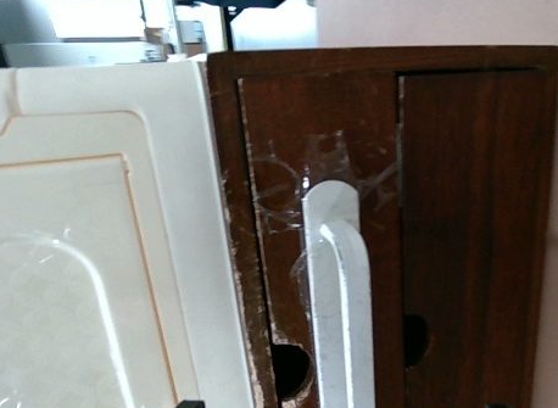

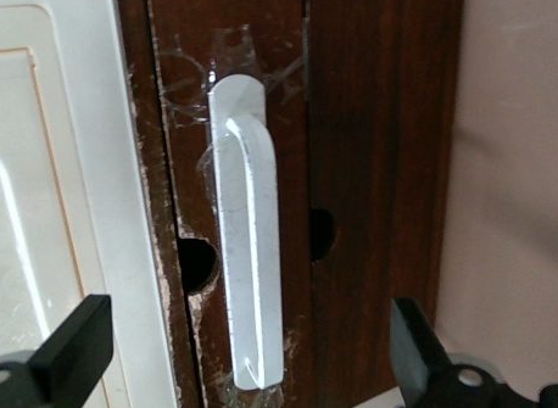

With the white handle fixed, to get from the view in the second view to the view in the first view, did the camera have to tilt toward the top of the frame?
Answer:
yes
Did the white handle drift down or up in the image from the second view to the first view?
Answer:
down
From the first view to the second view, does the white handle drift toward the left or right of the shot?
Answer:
left
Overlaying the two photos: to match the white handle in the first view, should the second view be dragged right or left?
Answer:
right
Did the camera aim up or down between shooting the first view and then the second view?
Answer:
down
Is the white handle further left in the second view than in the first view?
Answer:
yes
